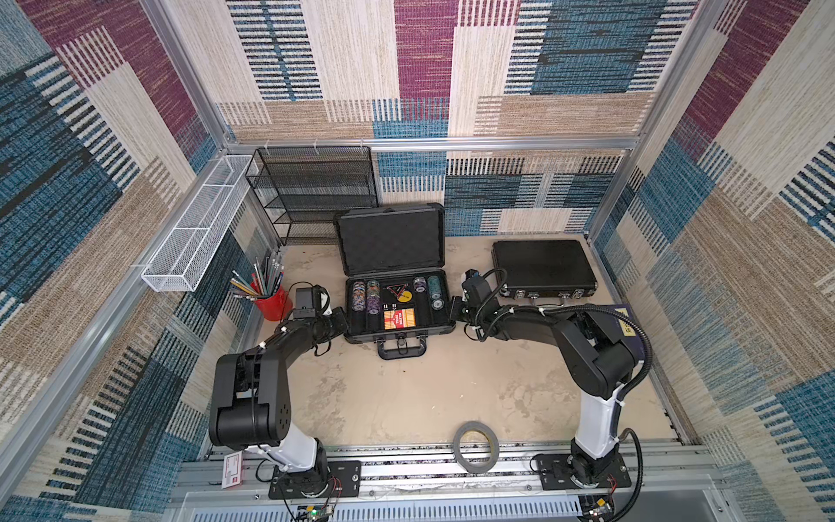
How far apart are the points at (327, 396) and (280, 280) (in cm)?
35.4
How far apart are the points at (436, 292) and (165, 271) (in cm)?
67.8
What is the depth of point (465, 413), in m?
0.841
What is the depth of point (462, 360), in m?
0.934
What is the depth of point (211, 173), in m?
0.857
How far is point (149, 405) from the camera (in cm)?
68.7
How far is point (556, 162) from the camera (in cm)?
104.0
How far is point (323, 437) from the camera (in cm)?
80.9
